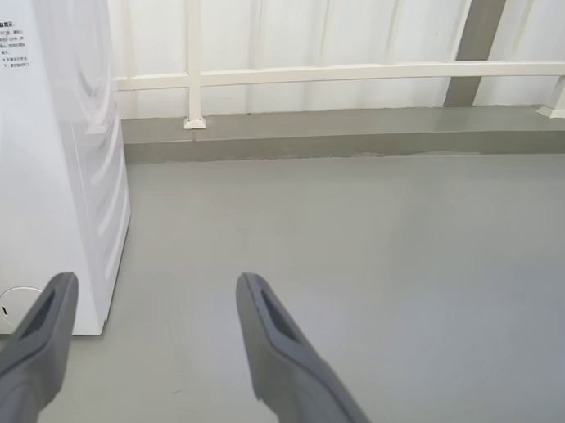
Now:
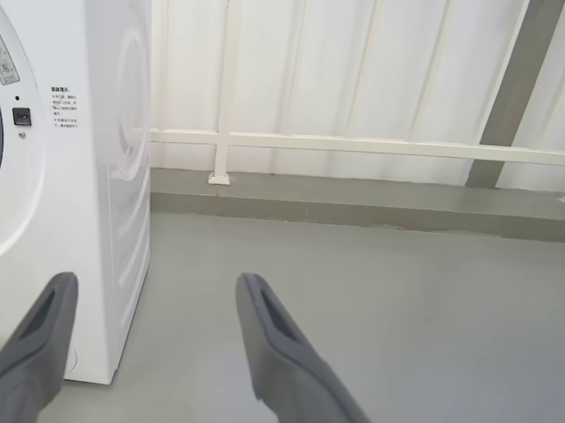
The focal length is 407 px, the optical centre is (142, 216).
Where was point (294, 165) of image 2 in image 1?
[271, 103]
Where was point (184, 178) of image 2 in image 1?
[159, 127]
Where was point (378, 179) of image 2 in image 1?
[356, 108]
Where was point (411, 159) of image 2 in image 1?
[388, 84]
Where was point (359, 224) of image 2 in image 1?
[339, 155]
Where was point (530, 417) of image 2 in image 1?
[515, 320]
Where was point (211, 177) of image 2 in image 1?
[186, 123]
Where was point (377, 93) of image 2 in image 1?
[349, 17]
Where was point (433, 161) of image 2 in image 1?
[410, 84]
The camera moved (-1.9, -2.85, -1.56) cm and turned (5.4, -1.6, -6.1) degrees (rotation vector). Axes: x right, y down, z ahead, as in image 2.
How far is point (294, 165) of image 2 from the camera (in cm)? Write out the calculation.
Same point in image 1: (271, 103)
Lens distortion: small
With the camera's turn undone = (271, 103) rotated by (-5.4, 1.6, 6.1) degrees = (290, 157)
Shift in y = 157 - 165 = -8 px, too small to triangulate
Depth by eye ≈ 143.2 cm
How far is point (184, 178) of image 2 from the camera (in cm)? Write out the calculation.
Same point in image 1: (159, 127)
Lens distortion: small
With the camera's turn undone = (159, 127) rotated by (-5.4, 1.6, 6.1) degrees = (177, 169)
Shift in y = 169 - 178 = -9 px, too small to triangulate
Depth by eye ≈ 140.4 cm
